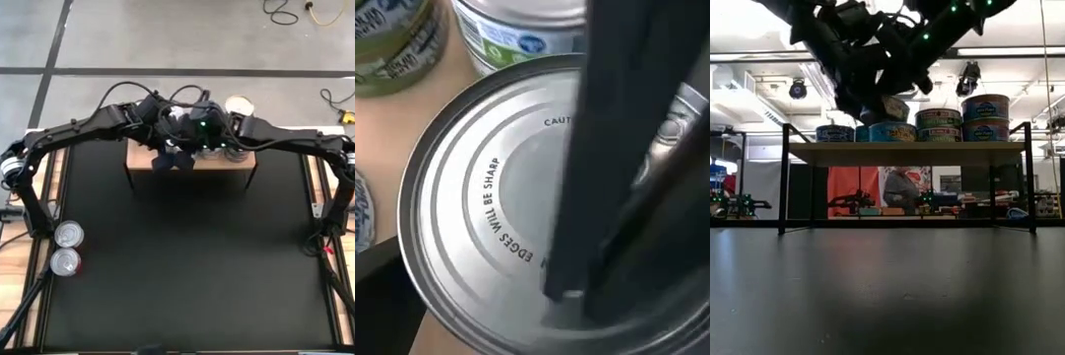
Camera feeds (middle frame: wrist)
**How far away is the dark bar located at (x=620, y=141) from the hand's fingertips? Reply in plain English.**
The dark bar located at (x=620, y=141) lies roughly 6.8cm from the fingertips.

